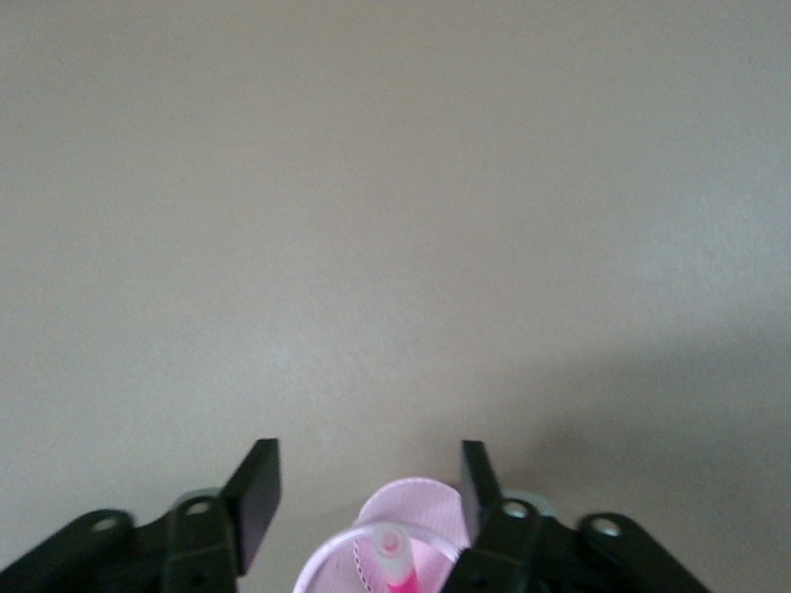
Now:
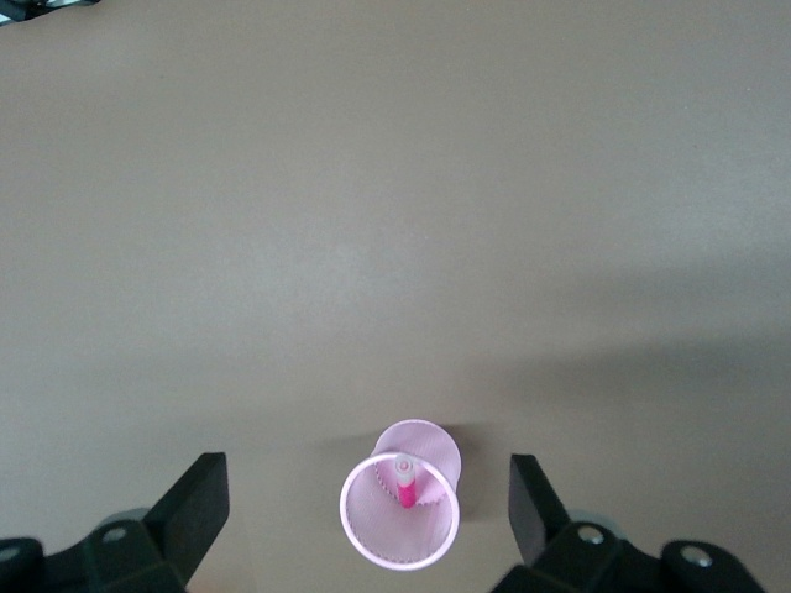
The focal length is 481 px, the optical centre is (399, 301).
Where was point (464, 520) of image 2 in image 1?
out of view
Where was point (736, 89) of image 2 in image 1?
out of view
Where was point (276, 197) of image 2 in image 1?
[201, 185]
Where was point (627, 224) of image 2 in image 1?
[675, 167]
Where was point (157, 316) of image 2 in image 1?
[39, 362]
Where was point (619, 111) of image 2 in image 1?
[640, 30]
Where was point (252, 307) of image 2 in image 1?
[170, 335]
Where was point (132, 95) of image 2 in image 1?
[22, 84]
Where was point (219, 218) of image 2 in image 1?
[127, 221]
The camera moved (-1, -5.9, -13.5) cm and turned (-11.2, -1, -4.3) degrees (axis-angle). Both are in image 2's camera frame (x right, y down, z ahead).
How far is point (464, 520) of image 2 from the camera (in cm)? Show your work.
In image 1: out of view, so can't triangulate
Depth ≈ 44.5 cm
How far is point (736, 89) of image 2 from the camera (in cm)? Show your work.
In image 1: out of view, so can't triangulate
Depth ≈ 38.5 cm
